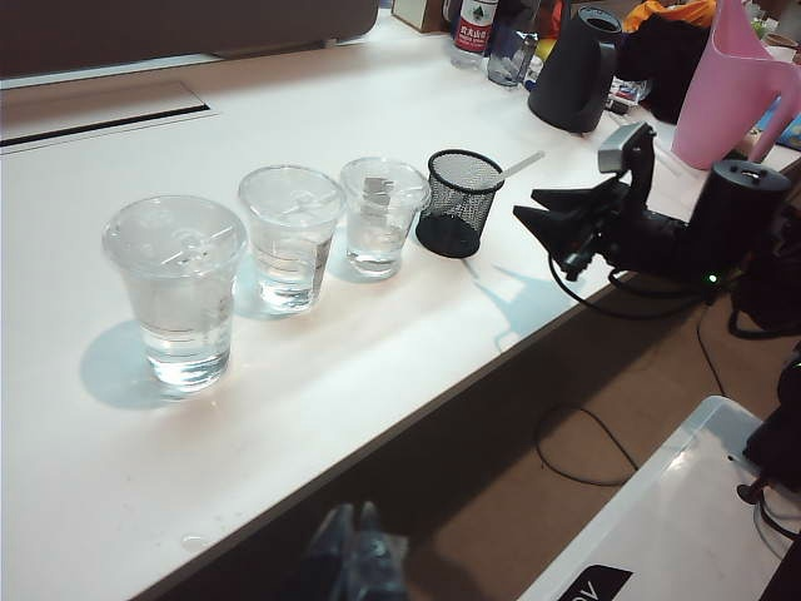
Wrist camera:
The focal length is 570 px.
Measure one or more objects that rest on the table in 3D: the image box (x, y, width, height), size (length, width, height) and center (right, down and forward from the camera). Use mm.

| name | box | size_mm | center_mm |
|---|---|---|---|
| clear plastic cup | [103, 197, 144, 195] | [90, 78, 149] | [-173, 6, 460] |

